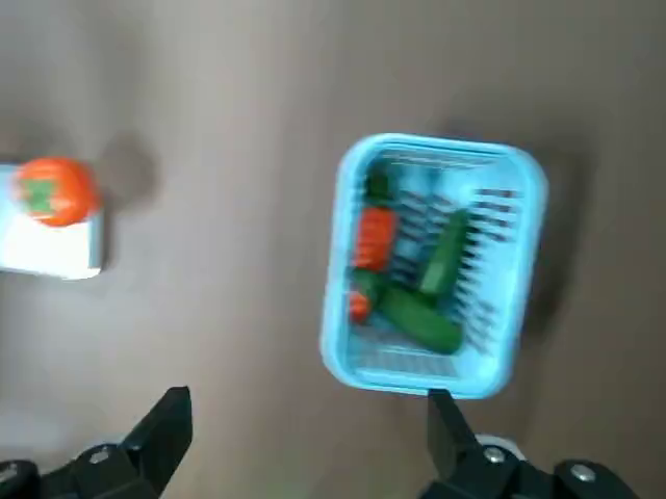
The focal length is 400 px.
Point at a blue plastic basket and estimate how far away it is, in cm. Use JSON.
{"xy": [490, 353], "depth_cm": 44.8}
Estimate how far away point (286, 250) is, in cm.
57.5
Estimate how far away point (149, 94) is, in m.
0.54
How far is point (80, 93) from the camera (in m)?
0.55
